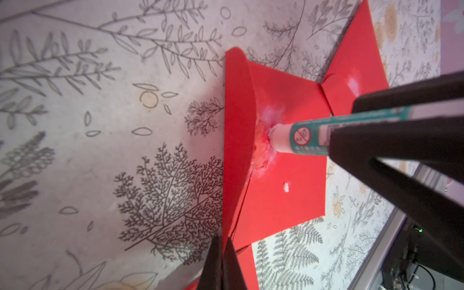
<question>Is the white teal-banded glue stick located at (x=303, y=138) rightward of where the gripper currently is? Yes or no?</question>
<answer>yes</answer>
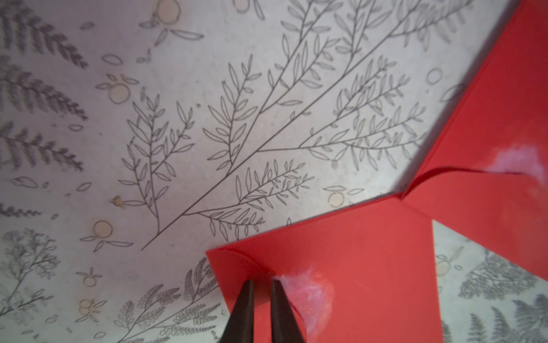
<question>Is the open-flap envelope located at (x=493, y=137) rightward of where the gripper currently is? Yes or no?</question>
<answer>yes</answer>
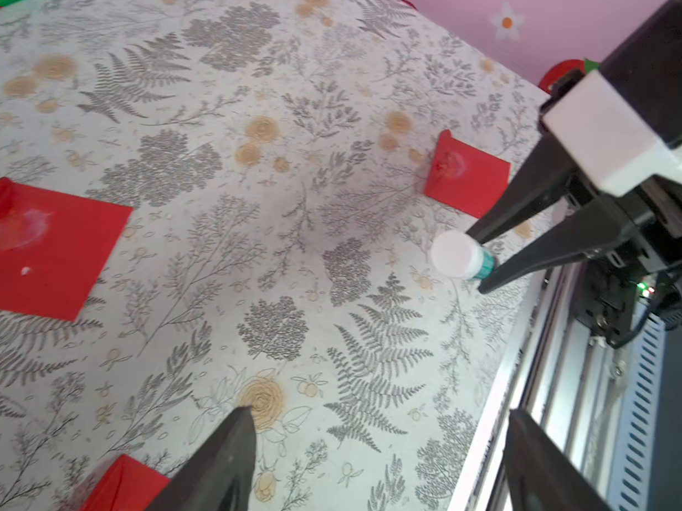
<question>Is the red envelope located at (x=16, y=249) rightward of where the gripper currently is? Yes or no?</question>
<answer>no</answer>
